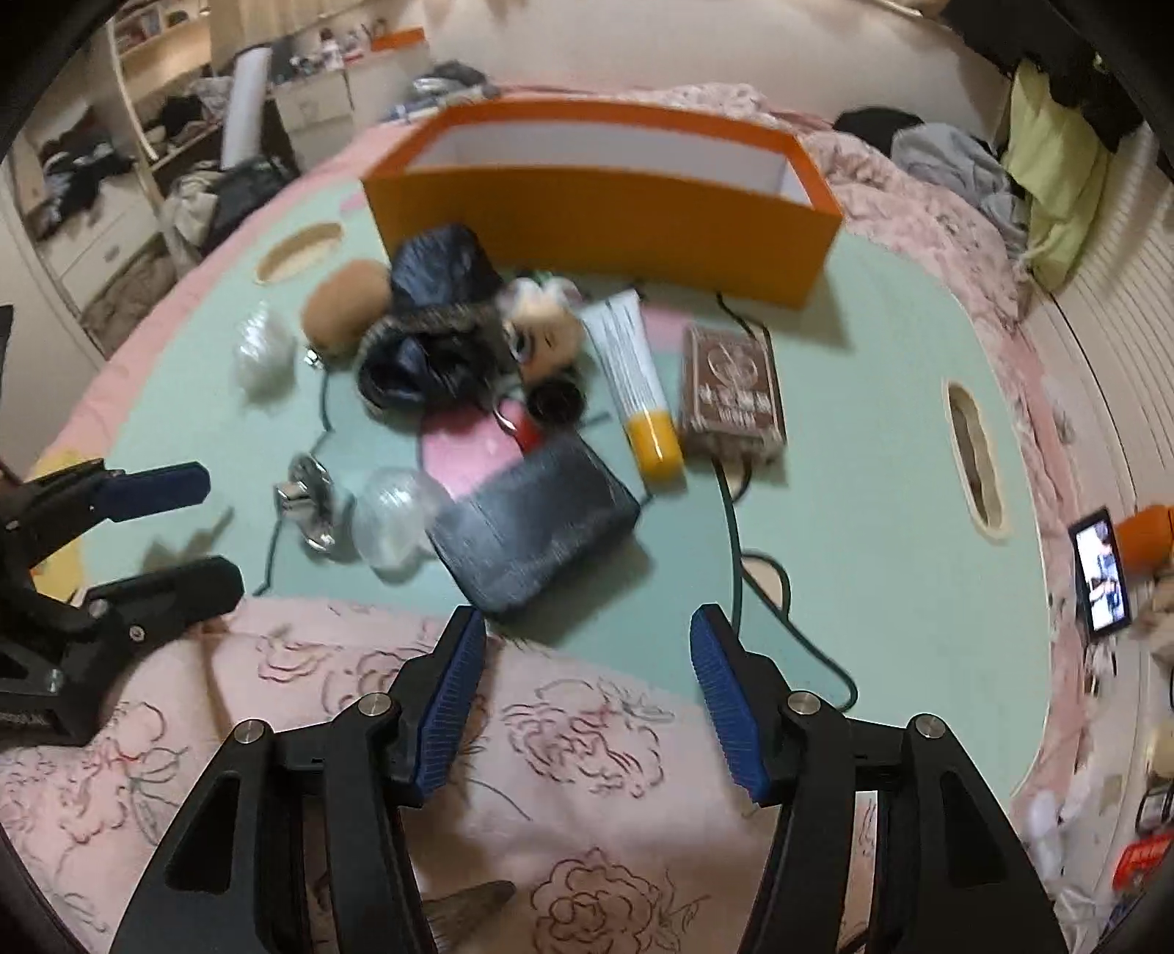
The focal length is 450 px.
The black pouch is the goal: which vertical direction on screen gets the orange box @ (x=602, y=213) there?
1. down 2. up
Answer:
1
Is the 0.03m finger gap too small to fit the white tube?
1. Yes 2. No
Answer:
2
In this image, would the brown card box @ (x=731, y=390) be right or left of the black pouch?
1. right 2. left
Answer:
1
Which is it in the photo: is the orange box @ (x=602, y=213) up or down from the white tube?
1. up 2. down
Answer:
1
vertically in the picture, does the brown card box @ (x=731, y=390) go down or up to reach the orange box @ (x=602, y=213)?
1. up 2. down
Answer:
1
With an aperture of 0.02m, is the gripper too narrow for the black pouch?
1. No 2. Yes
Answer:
2
